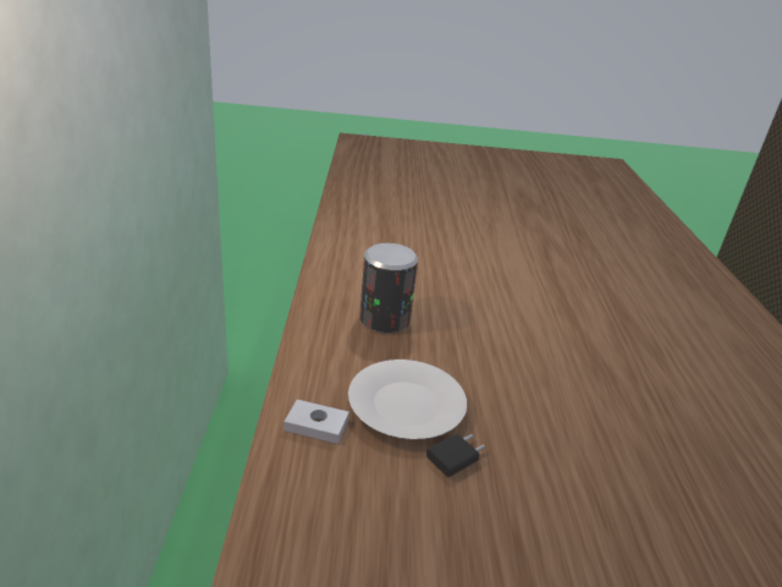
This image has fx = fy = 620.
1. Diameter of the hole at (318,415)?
2.0cm.
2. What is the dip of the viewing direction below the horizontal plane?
31°.
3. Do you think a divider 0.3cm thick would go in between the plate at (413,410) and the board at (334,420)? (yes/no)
Yes.
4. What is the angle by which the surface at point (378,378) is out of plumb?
68°.
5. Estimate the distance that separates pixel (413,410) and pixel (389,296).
17.1cm.
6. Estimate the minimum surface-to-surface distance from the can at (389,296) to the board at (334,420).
18.0cm.
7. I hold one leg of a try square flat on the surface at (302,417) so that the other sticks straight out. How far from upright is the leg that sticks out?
0°.
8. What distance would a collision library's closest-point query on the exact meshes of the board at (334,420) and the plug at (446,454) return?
9.7cm.
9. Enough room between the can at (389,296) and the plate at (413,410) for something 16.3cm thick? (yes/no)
No.
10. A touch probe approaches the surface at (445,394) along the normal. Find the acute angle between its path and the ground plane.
67°.
